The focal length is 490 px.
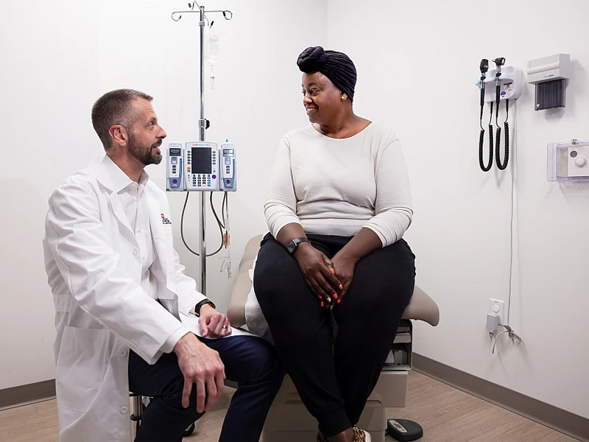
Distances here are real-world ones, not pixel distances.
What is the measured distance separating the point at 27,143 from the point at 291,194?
127 cm

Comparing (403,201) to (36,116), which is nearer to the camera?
(403,201)

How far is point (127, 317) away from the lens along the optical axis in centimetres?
113

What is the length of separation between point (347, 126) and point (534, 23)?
3.03 ft

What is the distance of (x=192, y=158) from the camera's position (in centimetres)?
224

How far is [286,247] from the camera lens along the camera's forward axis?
153 centimetres

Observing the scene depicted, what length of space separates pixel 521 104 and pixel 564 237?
576 millimetres

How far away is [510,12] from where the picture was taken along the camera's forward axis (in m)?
2.08

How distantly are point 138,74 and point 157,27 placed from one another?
27 cm

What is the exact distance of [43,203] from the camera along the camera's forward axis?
221 centimetres

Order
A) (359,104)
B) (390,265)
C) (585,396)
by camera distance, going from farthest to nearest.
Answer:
(359,104)
(585,396)
(390,265)

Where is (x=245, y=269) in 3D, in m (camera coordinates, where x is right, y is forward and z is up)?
(-0.21, 2.14, -0.21)

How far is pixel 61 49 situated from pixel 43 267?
986 millimetres

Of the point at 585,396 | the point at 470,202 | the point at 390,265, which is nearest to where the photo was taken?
the point at 390,265

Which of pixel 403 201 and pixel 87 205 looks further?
pixel 403 201

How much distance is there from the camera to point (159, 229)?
1487mm

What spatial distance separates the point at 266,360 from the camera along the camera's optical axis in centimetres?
137

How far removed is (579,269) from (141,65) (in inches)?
85.1

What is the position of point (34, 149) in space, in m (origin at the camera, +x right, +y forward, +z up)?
(-1.15, 2.17, 0.31)

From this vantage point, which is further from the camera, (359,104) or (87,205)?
(359,104)

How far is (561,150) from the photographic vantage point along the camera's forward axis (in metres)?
1.89

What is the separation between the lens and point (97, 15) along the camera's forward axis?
2.31m

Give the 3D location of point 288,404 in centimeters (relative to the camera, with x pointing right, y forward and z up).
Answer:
(-2, 167, -62)
